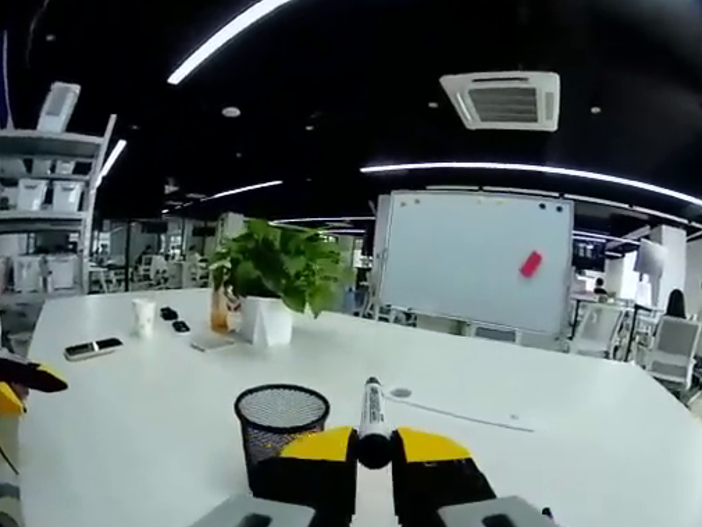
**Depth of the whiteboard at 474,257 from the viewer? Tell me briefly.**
Estimated at 122.8 centimetres.

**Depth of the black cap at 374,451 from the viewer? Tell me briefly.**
Estimated at 9.4 centimetres.

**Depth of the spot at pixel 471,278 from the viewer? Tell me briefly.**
Estimated at 122.8 centimetres.

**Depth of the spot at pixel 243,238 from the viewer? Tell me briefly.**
Estimated at 71.7 centimetres.

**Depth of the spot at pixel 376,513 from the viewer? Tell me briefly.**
Estimated at 19.8 centimetres.

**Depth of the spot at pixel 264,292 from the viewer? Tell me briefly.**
Estimated at 69.0 centimetres.

